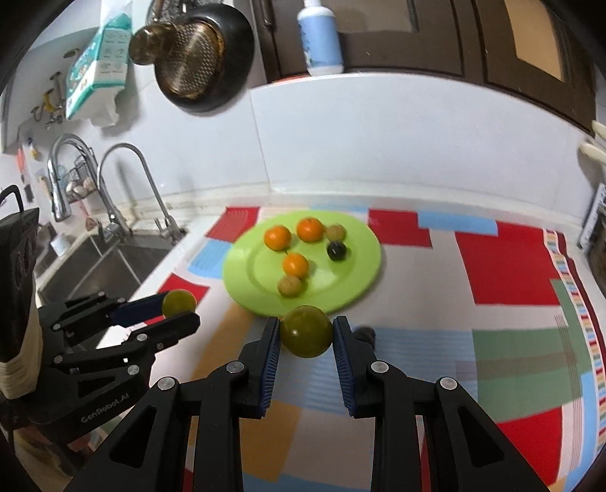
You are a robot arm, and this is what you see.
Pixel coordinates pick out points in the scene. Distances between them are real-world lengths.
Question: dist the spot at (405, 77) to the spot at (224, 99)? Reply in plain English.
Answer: roughly 0.292 metres

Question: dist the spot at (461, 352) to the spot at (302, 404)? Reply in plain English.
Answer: roughly 0.166 metres

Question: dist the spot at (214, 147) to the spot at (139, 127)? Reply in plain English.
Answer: roughly 0.247 metres

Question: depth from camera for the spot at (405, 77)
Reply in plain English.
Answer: Its depth is about 0.233 metres.

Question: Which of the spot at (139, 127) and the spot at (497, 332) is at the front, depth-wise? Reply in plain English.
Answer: The spot at (497, 332) is nearer the lens.

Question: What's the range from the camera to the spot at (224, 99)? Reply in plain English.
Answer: Somewhere near 0.312 metres.

